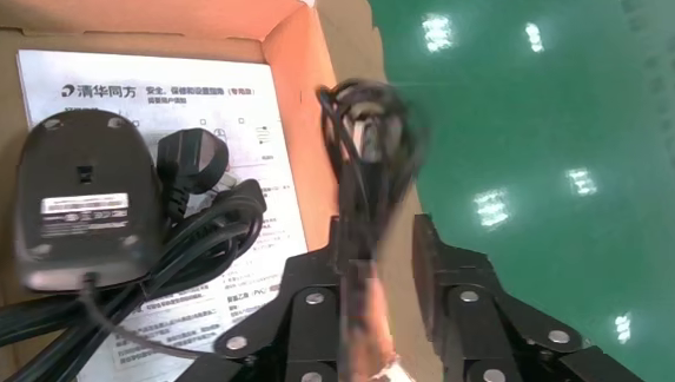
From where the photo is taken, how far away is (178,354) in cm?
26.9

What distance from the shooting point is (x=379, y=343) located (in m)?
0.308

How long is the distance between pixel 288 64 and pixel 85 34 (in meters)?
0.119

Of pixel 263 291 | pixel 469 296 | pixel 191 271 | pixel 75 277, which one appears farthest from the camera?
pixel 263 291

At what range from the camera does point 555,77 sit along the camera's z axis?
619 mm

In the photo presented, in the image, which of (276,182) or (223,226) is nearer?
(223,226)

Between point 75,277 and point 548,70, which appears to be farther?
point 548,70

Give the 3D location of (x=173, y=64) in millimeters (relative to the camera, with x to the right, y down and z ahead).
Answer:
(-97, -75, 314)

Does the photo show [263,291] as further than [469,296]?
Yes

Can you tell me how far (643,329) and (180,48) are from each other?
0.623 metres

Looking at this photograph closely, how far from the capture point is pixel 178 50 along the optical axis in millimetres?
317

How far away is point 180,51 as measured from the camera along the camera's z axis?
31.8 cm

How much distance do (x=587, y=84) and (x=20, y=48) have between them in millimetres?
621

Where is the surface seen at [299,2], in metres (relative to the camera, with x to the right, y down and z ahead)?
(-0.023, -0.115, 0.324)

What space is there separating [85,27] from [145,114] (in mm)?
52

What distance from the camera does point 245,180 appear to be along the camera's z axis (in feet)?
1.023

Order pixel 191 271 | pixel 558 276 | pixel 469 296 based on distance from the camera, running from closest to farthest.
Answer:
pixel 469 296 < pixel 191 271 < pixel 558 276

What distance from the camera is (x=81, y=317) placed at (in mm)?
210

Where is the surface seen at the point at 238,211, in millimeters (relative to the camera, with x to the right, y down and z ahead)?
(-53, 11, 280)

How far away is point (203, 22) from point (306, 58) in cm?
6.5

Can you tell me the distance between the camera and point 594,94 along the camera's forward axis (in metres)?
0.661

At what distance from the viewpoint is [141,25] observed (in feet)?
0.967

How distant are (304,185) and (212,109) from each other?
0.075 m
